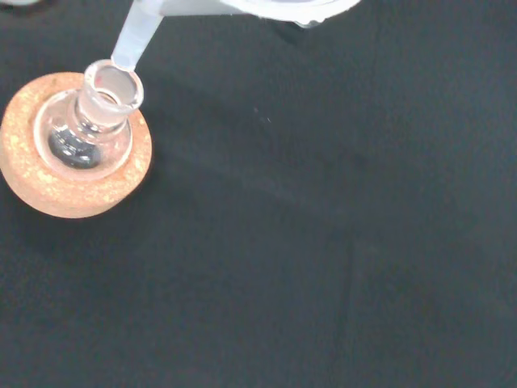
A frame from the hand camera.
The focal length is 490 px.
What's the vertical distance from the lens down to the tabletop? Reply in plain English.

The camera is at 0.295 m.

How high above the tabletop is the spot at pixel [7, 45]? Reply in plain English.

Its height is 0.000 m.

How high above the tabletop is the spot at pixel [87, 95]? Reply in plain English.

Its height is 0.088 m.

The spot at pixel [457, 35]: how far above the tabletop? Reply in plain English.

Its height is 0.000 m.

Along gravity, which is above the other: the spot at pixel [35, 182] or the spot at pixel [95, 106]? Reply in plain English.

The spot at pixel [95, 106] is higher.

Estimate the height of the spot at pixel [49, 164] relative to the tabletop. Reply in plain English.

It's 0.033 m up.

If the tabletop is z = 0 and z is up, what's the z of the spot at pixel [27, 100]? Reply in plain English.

Its height is 0.032 m.

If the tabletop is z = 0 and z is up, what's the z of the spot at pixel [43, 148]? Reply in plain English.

Its height is 0.034 m.

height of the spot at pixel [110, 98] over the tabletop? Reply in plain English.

Its height is 0.084 m.

